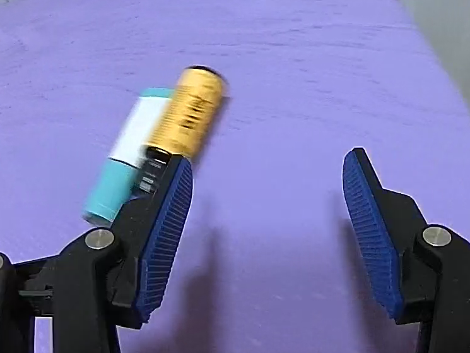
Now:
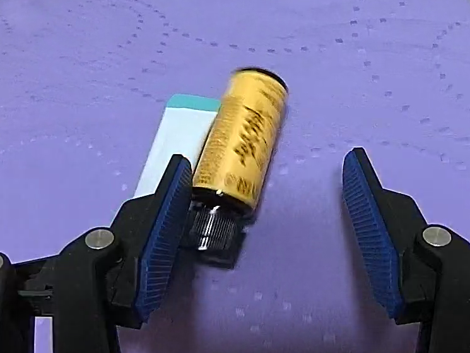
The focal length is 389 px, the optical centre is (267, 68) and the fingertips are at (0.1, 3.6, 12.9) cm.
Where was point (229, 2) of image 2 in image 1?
[199, 20]
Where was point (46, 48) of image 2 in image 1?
[51, 62]
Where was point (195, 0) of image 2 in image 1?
[172, 20]
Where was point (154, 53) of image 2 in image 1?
[138, 62]
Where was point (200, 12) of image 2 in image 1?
[176, 29]
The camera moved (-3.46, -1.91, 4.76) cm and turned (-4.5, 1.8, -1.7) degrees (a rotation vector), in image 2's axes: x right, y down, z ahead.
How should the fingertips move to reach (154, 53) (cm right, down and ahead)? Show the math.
In image 1: (138, 62)
Lens distortion: too large to triangulate
Estimated depth ≈ 19.5 cm
Right of the camera ≈ -5.9 cm
Down from the camera ≈ -0.8 cm
Offset = (right, down, depth) − fingertips = (-5.9, -0.8, 19.5) − (0.1, 3.6, 12.9) = (-6.0, -4.4, 6.6) cm
Is that point where the fingertips would close? no
